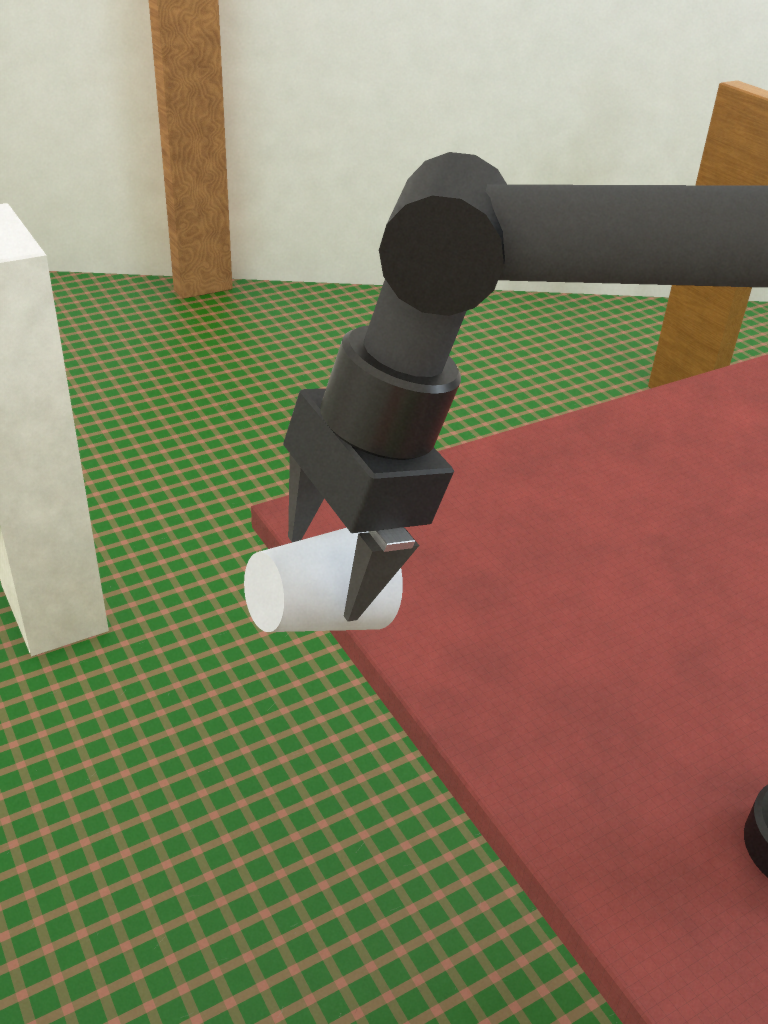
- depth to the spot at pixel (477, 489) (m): 1.03
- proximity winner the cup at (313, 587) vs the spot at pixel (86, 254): cup at (313, 587)
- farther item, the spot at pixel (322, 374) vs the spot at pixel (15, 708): spot at pixel (322, 374)
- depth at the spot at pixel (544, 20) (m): 3.06
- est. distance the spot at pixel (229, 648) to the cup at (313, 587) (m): 1.57
